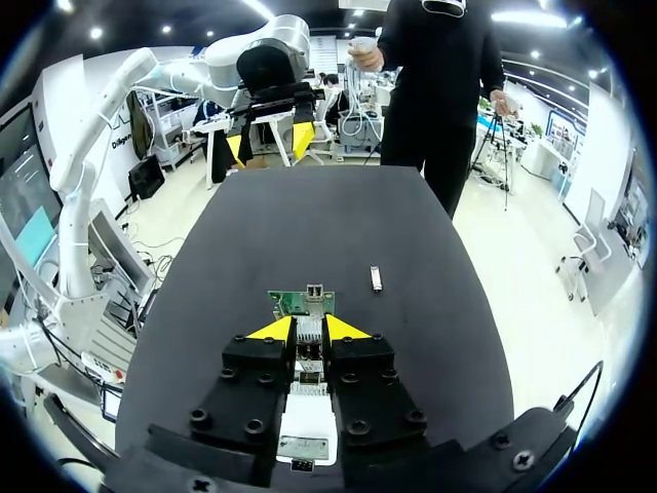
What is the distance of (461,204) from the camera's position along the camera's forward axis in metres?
1.81

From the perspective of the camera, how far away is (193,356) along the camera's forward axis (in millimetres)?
282

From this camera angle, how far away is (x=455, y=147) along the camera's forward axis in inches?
27.08

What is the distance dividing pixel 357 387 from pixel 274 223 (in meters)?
0.46

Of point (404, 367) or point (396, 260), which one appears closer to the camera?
point (404, 367)

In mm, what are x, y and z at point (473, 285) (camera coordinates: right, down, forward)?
(303, 86, 332)

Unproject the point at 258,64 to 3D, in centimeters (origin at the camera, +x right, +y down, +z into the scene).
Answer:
(-7.0, -21.1, 18.9)

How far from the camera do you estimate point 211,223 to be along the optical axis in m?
0.53

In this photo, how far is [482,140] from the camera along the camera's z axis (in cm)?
164.2

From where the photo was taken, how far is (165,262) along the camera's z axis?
59.13 inches

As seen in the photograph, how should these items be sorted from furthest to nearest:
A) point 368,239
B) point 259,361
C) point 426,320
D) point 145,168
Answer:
point 145,168 > point 368,239 > point 426,320 > point 259,361

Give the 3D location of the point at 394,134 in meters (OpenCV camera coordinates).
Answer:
(0.333, -0.455, 0.807)

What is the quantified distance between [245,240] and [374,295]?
29.8cm

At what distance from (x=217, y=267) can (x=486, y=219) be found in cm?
223.1

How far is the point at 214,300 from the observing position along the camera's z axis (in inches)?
14.33

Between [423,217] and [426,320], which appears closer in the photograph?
[426,320]

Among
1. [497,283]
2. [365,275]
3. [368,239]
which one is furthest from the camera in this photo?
[497,283]

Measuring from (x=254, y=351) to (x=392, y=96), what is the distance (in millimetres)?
994

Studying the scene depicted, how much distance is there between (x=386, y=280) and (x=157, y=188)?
341.0cm

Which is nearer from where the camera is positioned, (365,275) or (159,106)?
(365,275)

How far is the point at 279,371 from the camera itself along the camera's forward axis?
73 millimetres

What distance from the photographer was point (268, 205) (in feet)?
1.83

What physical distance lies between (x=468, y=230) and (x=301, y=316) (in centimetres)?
187.4
